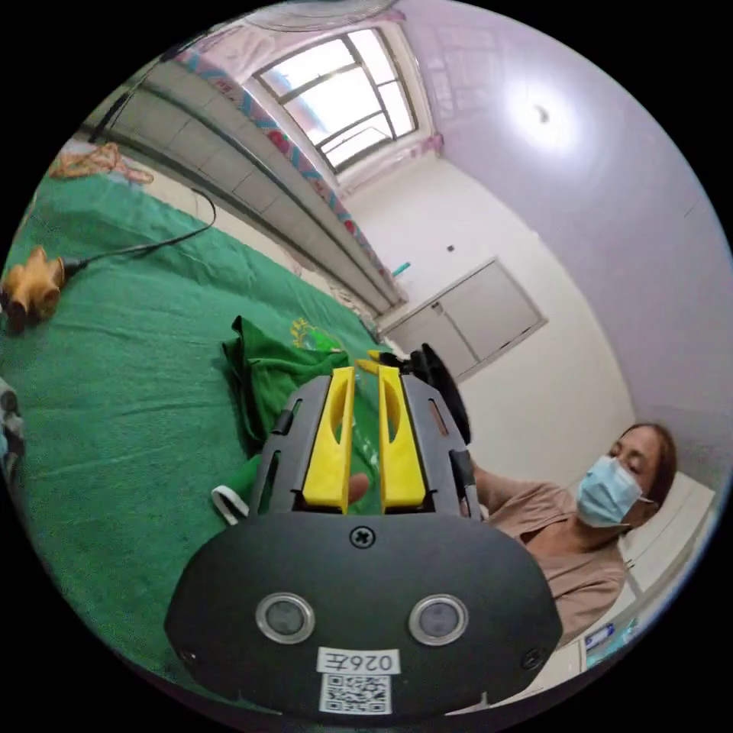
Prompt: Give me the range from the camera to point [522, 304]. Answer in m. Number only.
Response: 2.75

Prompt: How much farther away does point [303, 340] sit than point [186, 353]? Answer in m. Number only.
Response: 0.34

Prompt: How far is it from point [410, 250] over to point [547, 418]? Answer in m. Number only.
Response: 3.49

